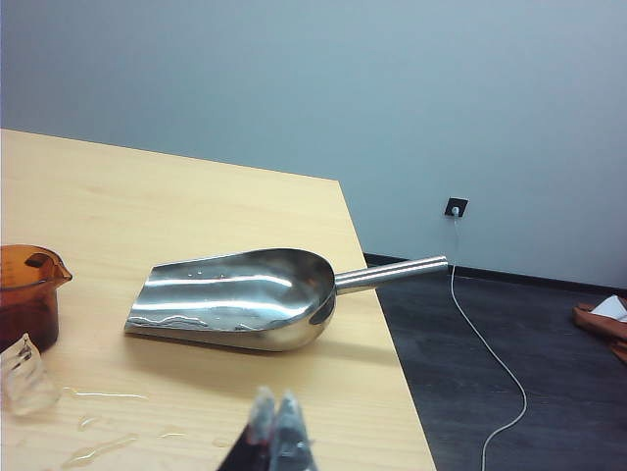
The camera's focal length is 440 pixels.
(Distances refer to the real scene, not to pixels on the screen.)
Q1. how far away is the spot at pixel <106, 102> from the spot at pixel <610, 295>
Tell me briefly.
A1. ~2.54 metres

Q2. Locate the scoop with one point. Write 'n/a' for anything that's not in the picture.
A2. <246, 299>

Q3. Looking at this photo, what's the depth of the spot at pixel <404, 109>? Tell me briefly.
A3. Roughly 1.80 metres from the viewpoint.

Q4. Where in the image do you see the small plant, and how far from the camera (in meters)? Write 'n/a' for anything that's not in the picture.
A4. n/a

